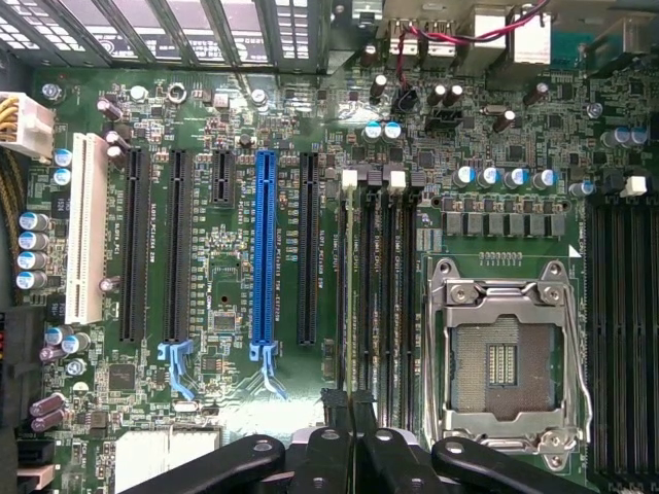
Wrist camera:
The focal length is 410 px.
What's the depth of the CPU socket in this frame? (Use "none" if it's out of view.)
Approximately 7.8 in.
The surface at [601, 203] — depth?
Approximately 7.9 in.
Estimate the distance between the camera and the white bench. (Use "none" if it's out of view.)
none
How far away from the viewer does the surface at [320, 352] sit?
Approximately 7.8 in.
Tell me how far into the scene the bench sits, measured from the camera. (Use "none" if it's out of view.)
none
